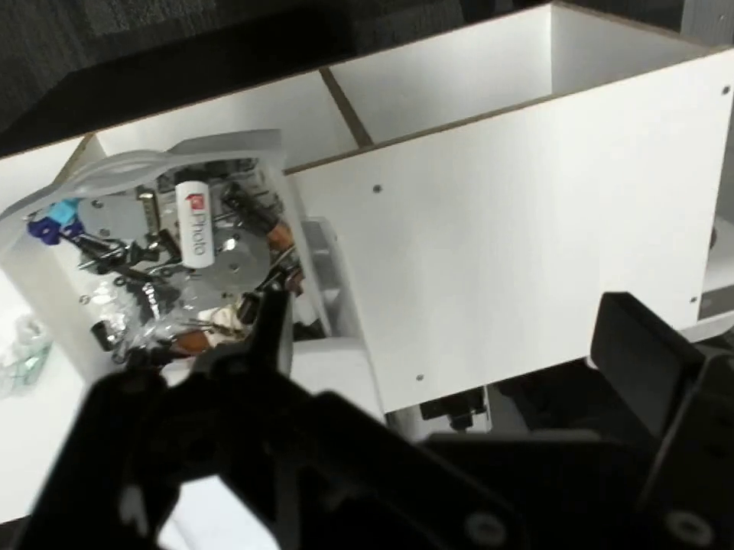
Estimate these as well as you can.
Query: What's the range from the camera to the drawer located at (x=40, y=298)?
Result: 29.3 cm
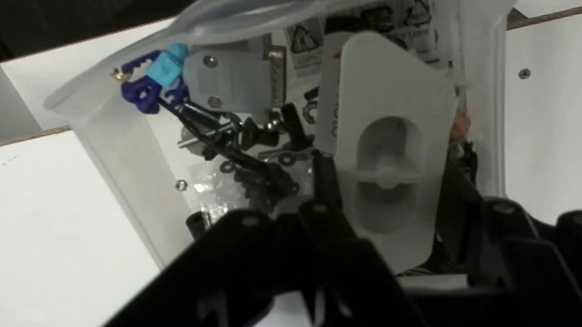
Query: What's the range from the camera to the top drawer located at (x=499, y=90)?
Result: 14.8 cm
